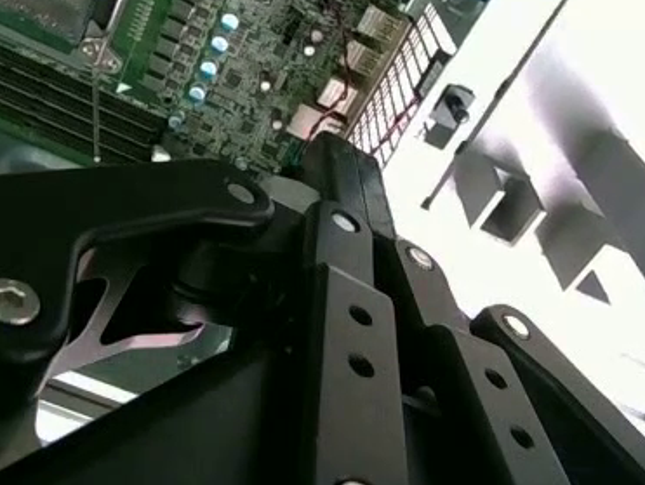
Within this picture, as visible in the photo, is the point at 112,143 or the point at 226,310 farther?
the point at 112,143

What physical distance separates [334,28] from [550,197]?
0.165 meters

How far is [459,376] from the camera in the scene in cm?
9.7

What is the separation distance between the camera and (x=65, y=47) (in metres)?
0.333

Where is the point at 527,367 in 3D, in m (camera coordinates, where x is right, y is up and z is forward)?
(0.033, -0.020, 0.113)

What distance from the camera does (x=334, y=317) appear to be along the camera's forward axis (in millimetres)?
93

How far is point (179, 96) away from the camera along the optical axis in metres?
0.350

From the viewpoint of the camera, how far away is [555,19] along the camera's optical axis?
0.346 meters

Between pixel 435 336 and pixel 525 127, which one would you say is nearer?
pixel 435 336

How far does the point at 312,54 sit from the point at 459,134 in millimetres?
146

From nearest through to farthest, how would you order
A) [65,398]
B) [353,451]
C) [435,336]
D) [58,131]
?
[353,451]
[435,336]
[65,398]
[58,131]

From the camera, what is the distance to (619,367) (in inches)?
19.15

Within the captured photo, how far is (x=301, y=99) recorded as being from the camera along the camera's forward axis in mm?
350

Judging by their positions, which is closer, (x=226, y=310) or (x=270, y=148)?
(x=226, y=310)

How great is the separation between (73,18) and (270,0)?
3.79 inches

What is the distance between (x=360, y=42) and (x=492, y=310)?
0.752 ft

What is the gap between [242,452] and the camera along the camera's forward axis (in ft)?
0.247

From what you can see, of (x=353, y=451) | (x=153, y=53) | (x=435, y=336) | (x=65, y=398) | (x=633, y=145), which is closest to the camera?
(x=353, y=451)

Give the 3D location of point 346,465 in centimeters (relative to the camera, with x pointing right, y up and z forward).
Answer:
(0.2, -2.3, 7.1)

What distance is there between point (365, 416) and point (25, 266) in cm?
4.3

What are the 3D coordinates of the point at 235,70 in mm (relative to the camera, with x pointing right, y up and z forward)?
(-44, 87, 343)

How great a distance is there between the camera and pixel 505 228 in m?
0.380

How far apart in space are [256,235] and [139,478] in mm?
53
